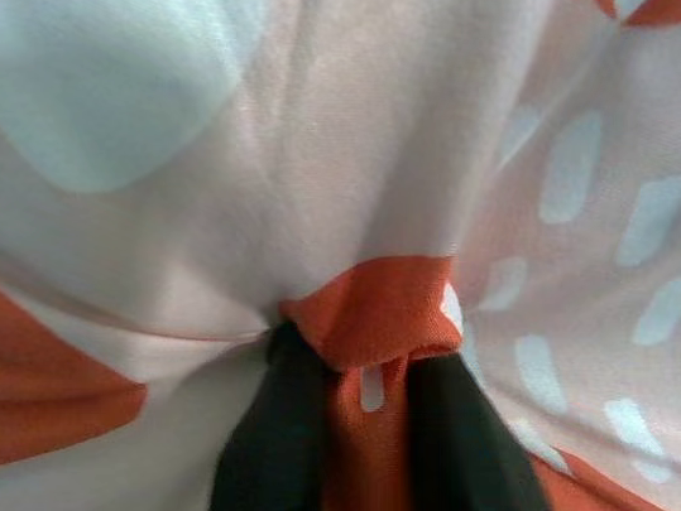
> How far off is pixel (75, 268) from whoever took this picture?
a) 3.8 cm b) 7.0 cm
b
> Depth reading at pixel (428, 154)?
a) 6.9 cm b) 11.9 cm c) 4.0 cm d) 2.3 cm
a
> Is pixel (572, 280) further away from the camera than pixel (480, 87)?
a) No b) Yes
b
> Pixel (561, 249) is how far from the camera?
a) 17.0 cm b) 12.0 cm c) 24.1 cm d) 8.5 cm
d
> What's the length of the vector from pixel (428, 154) to pixel (561, 249)?
a) 6.5 cm b) 3.1 cm c) 27.6 cm d) 13.4 cm
b
> Pixel (608, 96) is how far from the camera?
a) 28.1 cm b) 7.4 cm c) 54.8 cm d) 14.4 cm
b
> Checking: how far is pixel (75, 268) from pixel (642, 154)?
a) 8.3 cm b) 17.1 cm
a
